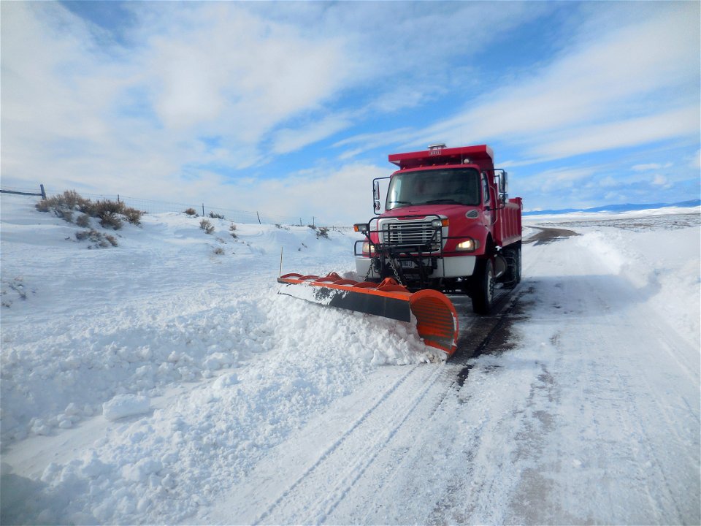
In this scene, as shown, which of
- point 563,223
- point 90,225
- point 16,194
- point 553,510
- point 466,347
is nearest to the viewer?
point 553,510

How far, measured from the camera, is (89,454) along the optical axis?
290 cm

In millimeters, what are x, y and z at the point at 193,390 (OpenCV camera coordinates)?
(-1626, 1323, 4055)

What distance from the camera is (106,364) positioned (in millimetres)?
4355

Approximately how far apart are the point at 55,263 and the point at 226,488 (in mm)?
7539

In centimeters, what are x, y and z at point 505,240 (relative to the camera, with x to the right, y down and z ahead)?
(348, -50, 877)

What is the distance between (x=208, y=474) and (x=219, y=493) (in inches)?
8.3

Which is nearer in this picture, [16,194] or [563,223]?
[16,194]

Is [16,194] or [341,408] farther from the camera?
[16,194]

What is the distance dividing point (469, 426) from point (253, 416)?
1853mm

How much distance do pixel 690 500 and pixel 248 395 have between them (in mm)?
3318

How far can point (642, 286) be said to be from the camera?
820 centimetres

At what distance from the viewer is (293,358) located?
4.73 m

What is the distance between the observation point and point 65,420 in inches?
140

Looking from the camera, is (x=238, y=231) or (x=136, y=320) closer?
(x=136, y=320)

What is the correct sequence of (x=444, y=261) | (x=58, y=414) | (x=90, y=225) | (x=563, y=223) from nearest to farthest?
(x=58, y=414), (x=444, y=261), (x=90, y=225), (x=563, y=223)

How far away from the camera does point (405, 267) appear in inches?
252

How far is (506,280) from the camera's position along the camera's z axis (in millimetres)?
9227

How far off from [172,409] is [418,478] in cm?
230

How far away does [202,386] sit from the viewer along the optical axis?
4227 mm

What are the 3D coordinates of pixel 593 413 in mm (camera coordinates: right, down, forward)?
(2062, 1280, 3316)

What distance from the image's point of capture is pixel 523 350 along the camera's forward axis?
16.3ft

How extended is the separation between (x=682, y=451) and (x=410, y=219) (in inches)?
168
